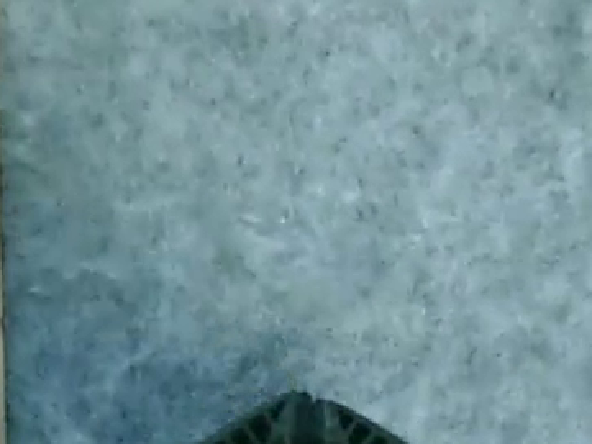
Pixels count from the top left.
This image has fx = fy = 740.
Say how far the point at (38,320) is from the point at (540,69). Answer in millimetres. Write numbers in words.
Answer: one hundred twelve millimetres
Tell me which of the point at (258,418) and the point at (35,362) sits nearer to the lens.
Answer: the point at (258,418)
I want to know how far the point at (245,28) is from the point at (223,338). Answer in millimetres. Write numbers in words.
Answer: sixty-five millimetres
Distance, the point at (453,185) to the point at (258,418)? Answer in millimetres. Write numbers in words.
Answer: sixty millimetres
